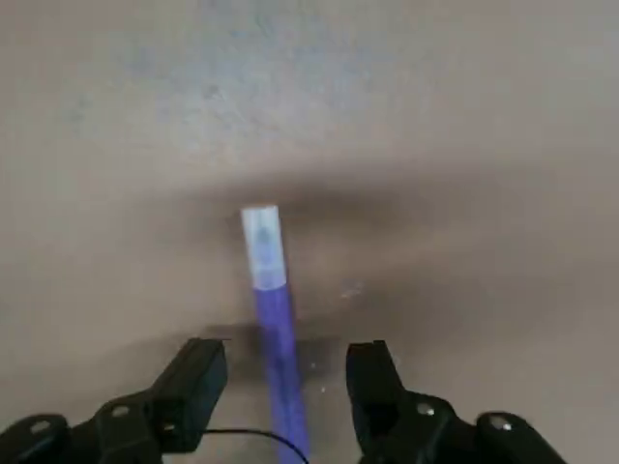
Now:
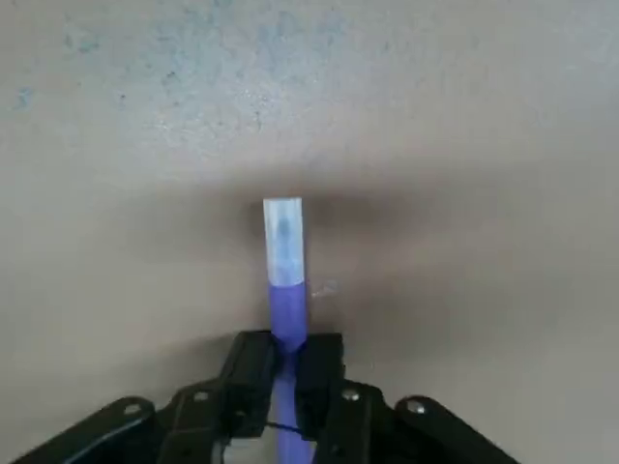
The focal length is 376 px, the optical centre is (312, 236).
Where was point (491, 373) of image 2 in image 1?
[504, 372]
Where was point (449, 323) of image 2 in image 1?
[466, 324]
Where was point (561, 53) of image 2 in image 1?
[577, 76]
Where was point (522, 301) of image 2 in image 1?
[535, 304]
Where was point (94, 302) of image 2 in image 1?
[137, 299]
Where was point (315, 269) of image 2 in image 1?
[344, 272]
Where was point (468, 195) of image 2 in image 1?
[487, 206]
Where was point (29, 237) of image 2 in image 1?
[79, 238]
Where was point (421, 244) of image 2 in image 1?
[442, 250]
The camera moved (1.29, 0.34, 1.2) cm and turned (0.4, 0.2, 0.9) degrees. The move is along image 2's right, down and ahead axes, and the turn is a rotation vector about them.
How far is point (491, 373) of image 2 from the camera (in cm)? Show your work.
Match in image 1: (504, 372)
Lens distortion: small
Without the rotation = (504, 372) rotated by (-0.4, -0.2, -0.9) degrees = (505, 372)
Disparity in x = 505 - 491 = 14 px
Pixels from centre = 505 - 312 = 193 px
Depth = (focal length * move right - pixels from centre * move ahead) / disparity = (376 * 1.29 - 193 * 1.2) / 14 = (485.04 - 231.6) / 14 = 253.44 / 14 = 18.1 cm
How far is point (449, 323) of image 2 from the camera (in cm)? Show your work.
Match in image 1: (466, 324)
Lens distortion: small
Without the rotation = (466, 324) rotated by (-0.4, -0.2, -0.9) degrees = (466, 324)
Disparity in x = 466 - 449 = 17 px
Pixels from centre = 466 - 312 = 154 px
Depth = (focal length * move right - pixels from centre * move ahead) / disparity = (376 * 1.29 - 154 * 1.2) / 17 = (485.04 - 184.8) / 17 = 300.24 / 17 = 17.7 cm
